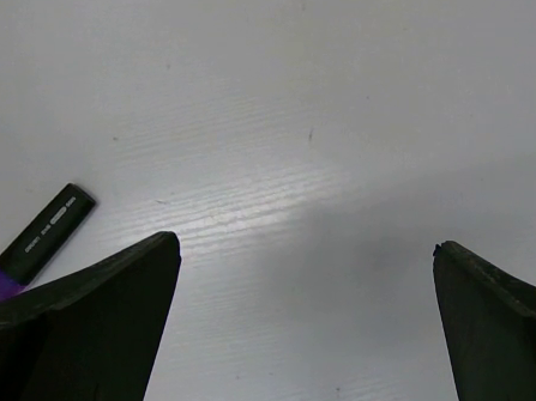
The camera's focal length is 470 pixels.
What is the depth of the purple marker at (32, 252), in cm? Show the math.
Real size ≈ 2.6 cm
Opposite edges: (17, 238), (46, 265)
Size in pixels = √((46 − 17)² + (265 − 238)²) = 40 px
Depth = focal length × real size / size in pixels = 470 × 2.6 / 40 = 30.6 cm
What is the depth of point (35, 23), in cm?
34.0
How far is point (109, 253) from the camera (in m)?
0.333
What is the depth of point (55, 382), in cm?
8.3
